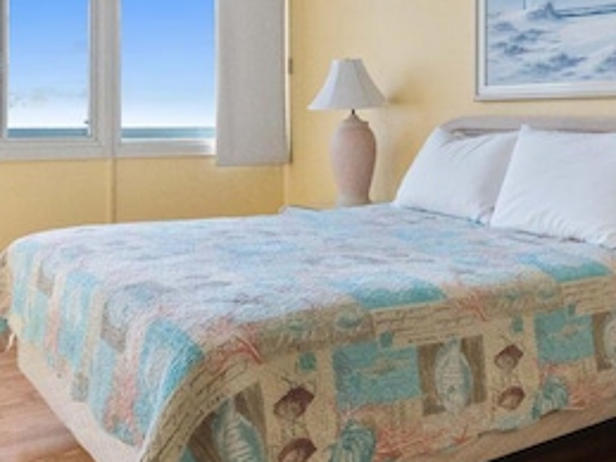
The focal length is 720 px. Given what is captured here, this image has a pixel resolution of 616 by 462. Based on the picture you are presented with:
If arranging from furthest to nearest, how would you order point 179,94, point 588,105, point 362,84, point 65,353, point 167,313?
point 179,94 → point 362,84 → point 588,105 → point 65,353 → point 167,313

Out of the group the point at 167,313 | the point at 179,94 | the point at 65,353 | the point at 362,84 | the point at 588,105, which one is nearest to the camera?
the point at 167,313

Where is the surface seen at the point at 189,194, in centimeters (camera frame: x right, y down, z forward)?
(-79, -26, 475)

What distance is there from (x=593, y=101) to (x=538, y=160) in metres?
0.52

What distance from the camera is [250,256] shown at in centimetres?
226

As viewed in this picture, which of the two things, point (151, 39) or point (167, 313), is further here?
point (151, 39)

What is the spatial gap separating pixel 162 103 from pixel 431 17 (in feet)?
6.12

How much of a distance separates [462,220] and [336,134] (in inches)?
50.5

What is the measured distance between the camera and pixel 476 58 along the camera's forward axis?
11.7ft

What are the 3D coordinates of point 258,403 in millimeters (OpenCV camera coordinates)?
(-105, 350, 1554)

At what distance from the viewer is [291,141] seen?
507 cm

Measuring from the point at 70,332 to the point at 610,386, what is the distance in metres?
1.57

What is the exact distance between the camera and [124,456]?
6.06 feet

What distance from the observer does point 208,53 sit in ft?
15.6

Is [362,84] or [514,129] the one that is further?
[362,84]

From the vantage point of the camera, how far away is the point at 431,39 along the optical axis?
3.86 m

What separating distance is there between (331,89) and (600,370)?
2.32 metres

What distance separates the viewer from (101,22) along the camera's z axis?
14.0 ft

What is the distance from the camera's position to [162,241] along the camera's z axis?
2498 millimetres

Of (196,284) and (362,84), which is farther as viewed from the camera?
(362,84)

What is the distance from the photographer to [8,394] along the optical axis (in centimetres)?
303

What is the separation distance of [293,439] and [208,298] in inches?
14.9

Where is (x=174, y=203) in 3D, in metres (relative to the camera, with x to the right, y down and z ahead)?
(-0.87, -0.20, 4.70)
